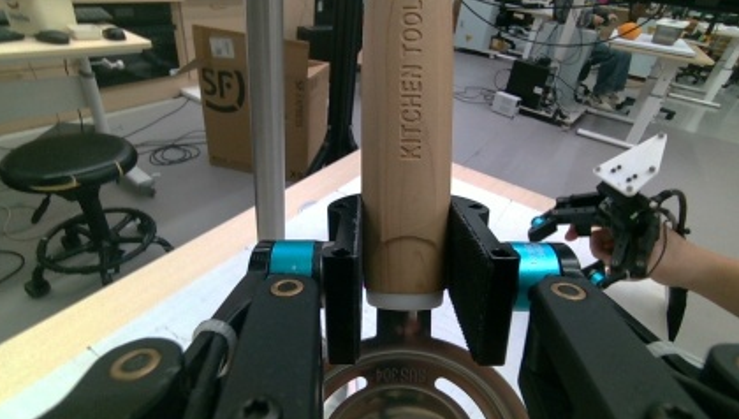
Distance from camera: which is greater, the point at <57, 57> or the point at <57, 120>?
the point at <57, 120>

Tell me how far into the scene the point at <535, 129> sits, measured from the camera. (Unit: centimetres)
307 cm

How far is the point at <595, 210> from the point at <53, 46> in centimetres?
157 cm

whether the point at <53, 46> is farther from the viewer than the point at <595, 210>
yes

